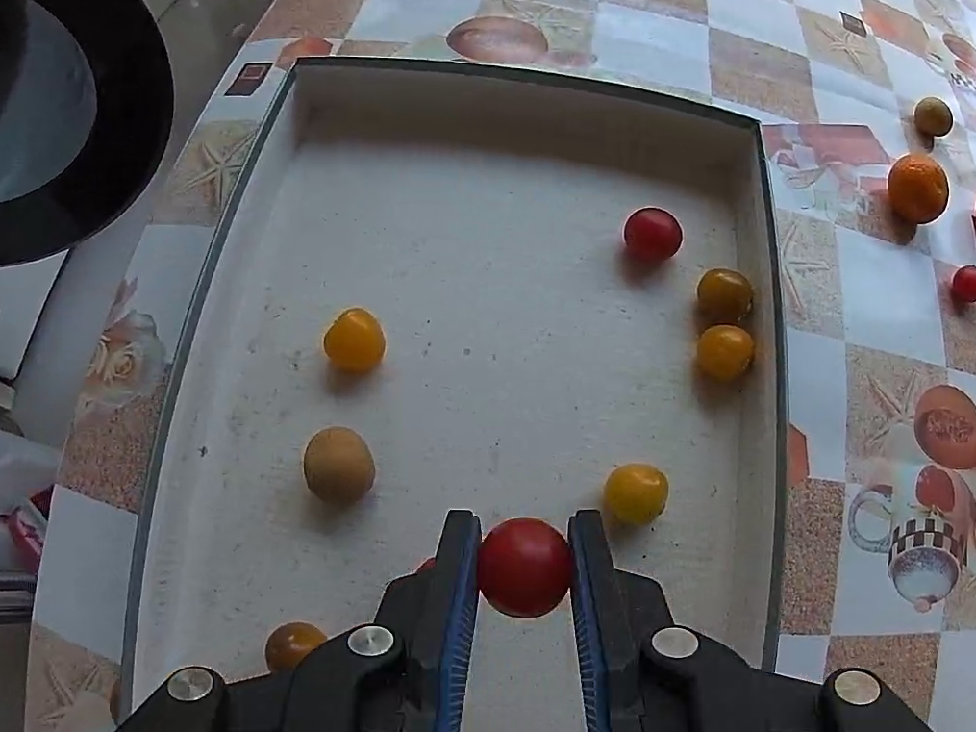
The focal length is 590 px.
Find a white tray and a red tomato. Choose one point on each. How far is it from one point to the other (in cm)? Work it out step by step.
White tray: pixel (462, 202), depth ≈ 24.5 cm
Red tomato: pixel (521, 558), depth ≈ 11.3 cm
Gap in the image plane ≈ 11.2 cm
Depth gap = 24.5 − 11.3 = 13.2 cm
Straight-line distance = √(gap in the image plane² + depth gap²) = √(11.2² + 13.2²) = 17.3 cm
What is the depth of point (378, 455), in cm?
20.9
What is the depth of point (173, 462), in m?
0.18
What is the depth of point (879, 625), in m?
0.20
